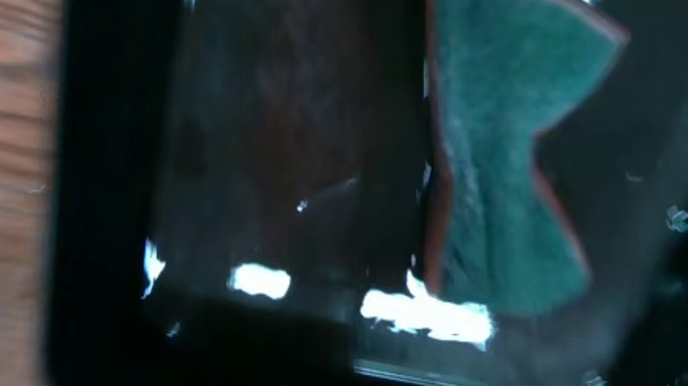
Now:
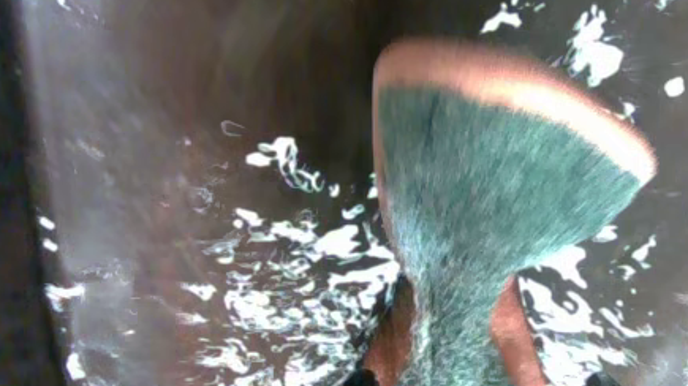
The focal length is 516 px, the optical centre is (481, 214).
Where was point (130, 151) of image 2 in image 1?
out of view
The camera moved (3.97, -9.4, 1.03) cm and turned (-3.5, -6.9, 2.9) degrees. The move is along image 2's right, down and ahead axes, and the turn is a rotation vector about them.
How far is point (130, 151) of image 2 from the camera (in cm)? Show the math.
In image 1: out of view, so can't triangulate
Estimated depth: about 11.0 cm
